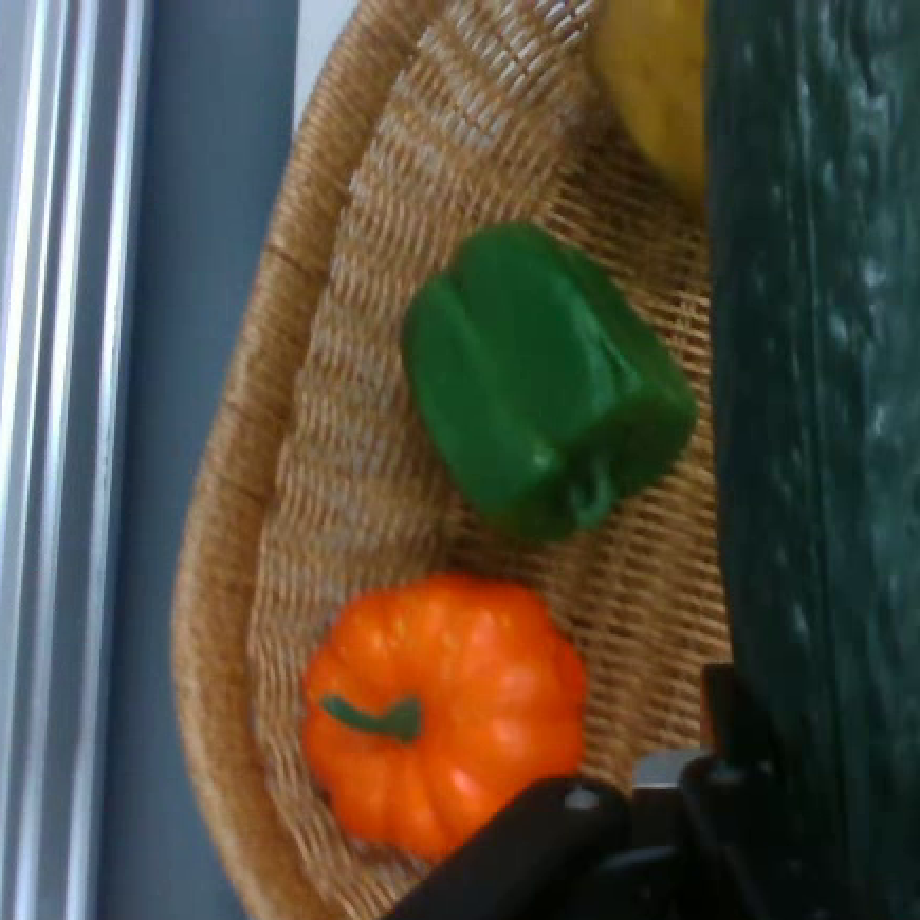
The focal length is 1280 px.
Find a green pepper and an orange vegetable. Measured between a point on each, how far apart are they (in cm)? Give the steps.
Green pepper: at (555, 402), depth ≈ 34.0 cm
Orange vegetable: at (443, 686), depth ≈ 34.8 cm
Difference in the image plane ≈ 8.3 cm
Depth difference = 34.8 − 34.0 = 0.8 cm
Total distance = √(difference in the image plane² + depth difference²) = √(8.3² + 0.8²) = 8.3 cm
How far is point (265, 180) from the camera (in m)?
0.494
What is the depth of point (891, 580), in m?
0.145
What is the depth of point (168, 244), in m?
0.502
